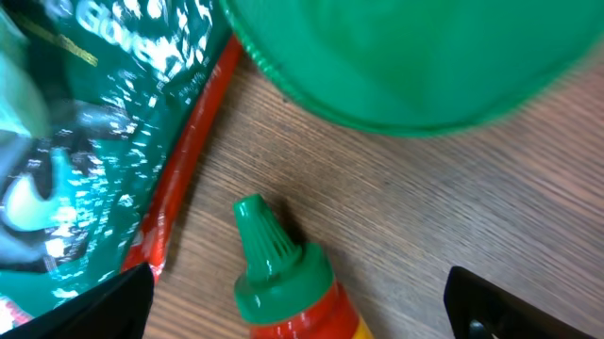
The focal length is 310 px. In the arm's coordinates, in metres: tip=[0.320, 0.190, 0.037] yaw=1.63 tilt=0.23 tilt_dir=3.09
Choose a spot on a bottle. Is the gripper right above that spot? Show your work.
Bottle: at (294, 305)
Going straight down, the gripper lands at: (297, 250)
Error right in the picture: about -0.001 m
Error up in the picture: about -0.016 m
Picture right, in the arm's axes = (cos(yaw), sin(yaw)) = (cos(1.63), sin(1.63)) = (-0.059, 0.998)
Picture up, in the arm's axes = (-sin(yaw), cos(yaw)) = (-0.998, -0.059)
Move = error right * picture right + error up * picture up = -0.001 * (-0.059, 0.998) + (-0.016) * (-0.998, -0.059) = (0.016, 0.000) m
New position = tip + move = (0.320, 0.190) + (0.016, 0.000) = (0.336, 0.190) m
Length of the move = sqrt(0.016^2 + 0.000^2) = 0.016 m
Lined up (within 0.02 m)? 0.016 < 0.02, so yes
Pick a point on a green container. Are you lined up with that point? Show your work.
Green container: at (401, 67)
Going straight down, the gripper lands at: (297, 250)
Error right in the picture: about 0.043 m
Error up in the picture: about 0.069 m
Picture right, in the arm's axes = (cos(yaw), sin(yaw)) = (cos(1.63), sin(1.63)) = (-0.059, 0.998)
Picture up, in the arm's axes = (-sin(yaw), cos(yaw)) = (-0.998, -0.059)
Move = error right * picture right + error up * picture up = 0.043 * (-0.059, 0.998) + 0.069 * (-0.998, -0.059) = (-0.071, 0.039) m
New position = tip + move = (0.320, 0.190) + (-0.071, 0.039) = (0.249, 0.229) m
Length of the move = sqrt((-0.071)^2 + 0.039^2) = 0.081 m
Lined up (within 0.02 m)? 0.081 >= 0.02, so no
